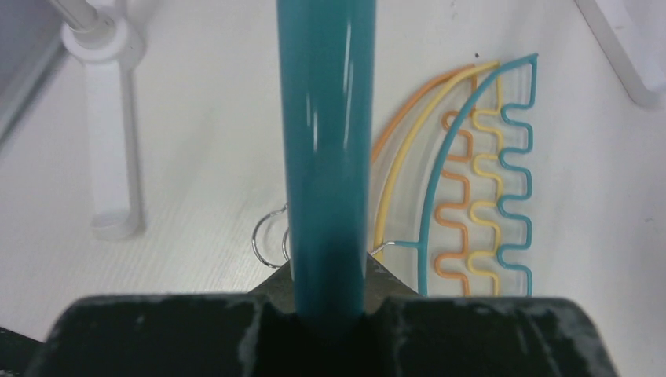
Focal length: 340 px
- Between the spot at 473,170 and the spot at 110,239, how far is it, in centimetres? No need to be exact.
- 33 centimetres
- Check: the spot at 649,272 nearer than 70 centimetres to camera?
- Yes
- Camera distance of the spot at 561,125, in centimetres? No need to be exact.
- 36 centimetres
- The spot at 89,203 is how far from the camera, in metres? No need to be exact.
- 0.30 metres
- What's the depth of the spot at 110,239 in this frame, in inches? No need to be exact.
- 11 inches
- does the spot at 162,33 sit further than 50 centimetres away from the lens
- No
